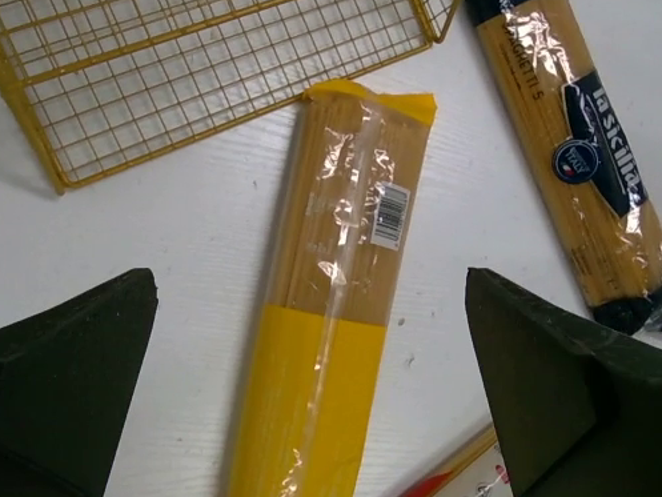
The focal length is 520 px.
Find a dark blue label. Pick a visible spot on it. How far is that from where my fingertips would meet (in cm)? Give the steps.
Where the fingertips would meet: at (306, 278), depth: about 14.9 cm
Dark blue label: at (594, 124), depth: about 36.7 cm
Ahead = object depth - fingertip depth = 36.7 - 14.9 = 21.8 cm
Right of the fingertips: about 19.5 cm
Down from the fingertips: about -8.5 cm
Straight-line distance = sqrt(ahead^2 + right^2 + down^2) = sqrt(21.8^2 + 19.5^2 + (-8.5)^2) = 30.5 cm
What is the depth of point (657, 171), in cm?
43.4
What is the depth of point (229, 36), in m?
0.309
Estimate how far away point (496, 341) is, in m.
0.125
